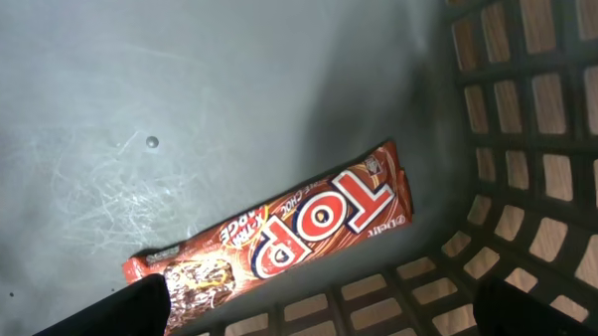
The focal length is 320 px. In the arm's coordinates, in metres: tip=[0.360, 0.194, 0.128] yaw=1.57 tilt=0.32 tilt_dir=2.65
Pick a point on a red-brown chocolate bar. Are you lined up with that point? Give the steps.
Red-brown chocolate bar: at (298, 234)
Spot straight below the gripper: (291, 208)
Offset right in the picture ≈ 0.004 m
Offset up in the picture ≈ -0.015 m
Picture right, in the arm's axes = (cos(yaw), sin(yaw)) = (cos(1.57), sin(1.57)) = (0.001, 1.000)
Picture up, in the arm's axes = (-sin(yaw), cos(yaw)) = (-1.000, 0.001)
Move = offset right × picture right + offset up × picture up = 0.004 × (0.001, 1.000) + (-0.015) × (-1.000, 0.001) = (0.015, 0.004) m
Goal = tip + move = (0.360, 0.194) + (0.015, 0.004) = (0.375, 0.198) m
Length of the move = √(0.015² + 0.004²) = 0.016 m
Lined up (within 0.02 m)? 0.016 < 0.02, so yes
